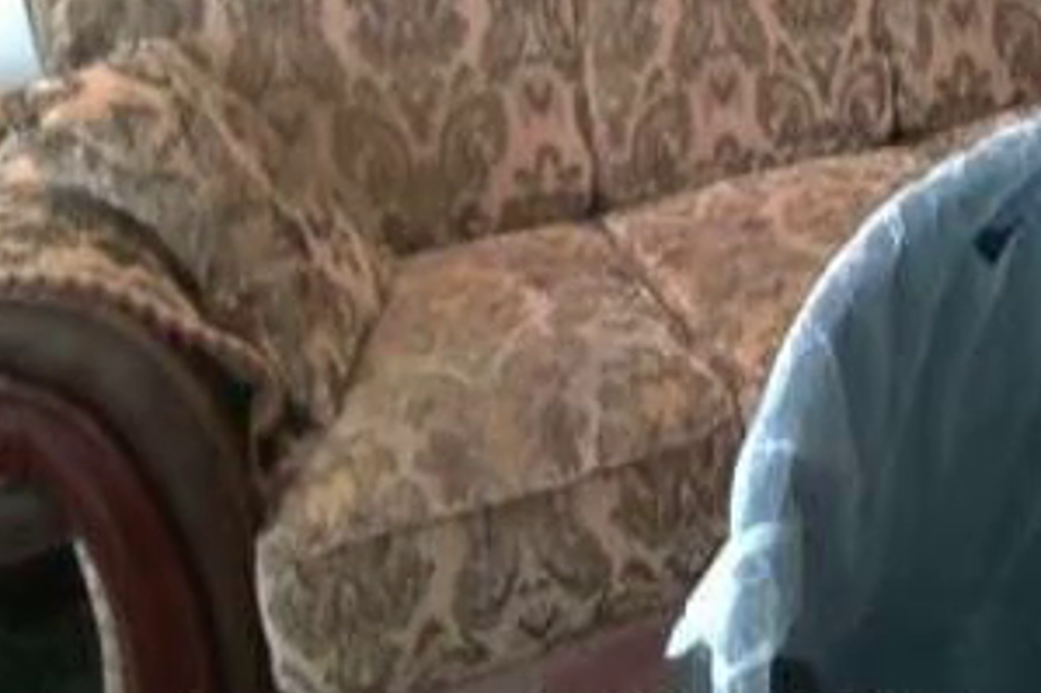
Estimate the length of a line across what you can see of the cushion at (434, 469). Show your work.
Physical span ≈ 50.8 cm
Edges: (266, 529), (712, 371)
Span in pixels = √((712 - 266)² + (529 - 371)²) = 473 px
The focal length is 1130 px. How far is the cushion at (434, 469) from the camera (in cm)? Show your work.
Distance from the camera = focal length · physical span / span in pixels = 1130 · 50.8 / 473 = 121.4 cm
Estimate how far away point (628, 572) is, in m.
1.253
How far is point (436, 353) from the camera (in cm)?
137.7
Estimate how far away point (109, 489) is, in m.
1.104
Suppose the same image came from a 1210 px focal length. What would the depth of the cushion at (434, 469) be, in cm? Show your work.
Distance from the camera = focal length · physical span / span in pixels = 1210 · 50.8 / 473 = 130.0 cm
